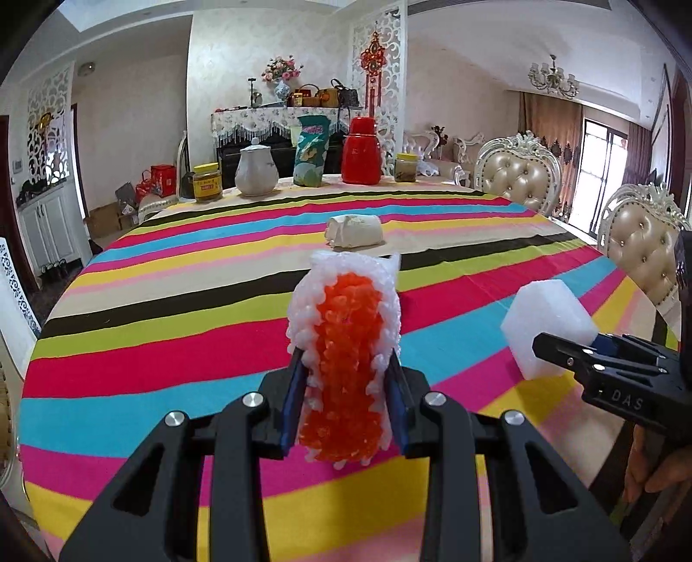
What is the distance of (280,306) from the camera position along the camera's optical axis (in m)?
0.288

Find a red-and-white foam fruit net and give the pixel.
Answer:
(346,342)

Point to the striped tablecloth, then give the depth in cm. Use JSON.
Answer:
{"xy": [173, 329], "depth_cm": 24.1}

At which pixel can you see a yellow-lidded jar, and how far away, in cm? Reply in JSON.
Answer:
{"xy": [208, 182], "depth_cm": 65.6}

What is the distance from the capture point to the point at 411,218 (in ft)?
1.864

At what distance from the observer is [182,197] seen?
2.115 meters

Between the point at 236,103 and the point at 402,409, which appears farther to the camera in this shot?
the point at 236,103

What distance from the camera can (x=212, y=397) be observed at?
180 millimetres

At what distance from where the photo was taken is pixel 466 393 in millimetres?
195

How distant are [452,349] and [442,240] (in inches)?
11.13

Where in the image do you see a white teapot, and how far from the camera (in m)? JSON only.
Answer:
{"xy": [256, 171], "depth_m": 0.651}

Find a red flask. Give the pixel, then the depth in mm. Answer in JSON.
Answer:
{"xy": [361, 151], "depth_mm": 805}

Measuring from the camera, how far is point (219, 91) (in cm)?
187.4

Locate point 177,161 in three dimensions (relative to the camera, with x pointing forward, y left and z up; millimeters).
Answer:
(2052, 1681, 1229)

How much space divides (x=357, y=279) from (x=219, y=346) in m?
0.187

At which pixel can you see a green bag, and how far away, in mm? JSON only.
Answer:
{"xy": [310, 151], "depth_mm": 756}

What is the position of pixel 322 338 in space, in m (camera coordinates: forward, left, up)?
(0.096, 0.009, -0.020)

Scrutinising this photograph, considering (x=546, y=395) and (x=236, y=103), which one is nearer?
(x=546, y=395)

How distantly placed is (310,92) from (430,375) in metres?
2.962

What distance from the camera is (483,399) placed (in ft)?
0.617

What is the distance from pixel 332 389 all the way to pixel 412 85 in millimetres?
4025

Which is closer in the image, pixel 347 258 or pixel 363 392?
pixel 363 392

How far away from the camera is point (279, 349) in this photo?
23.5cm
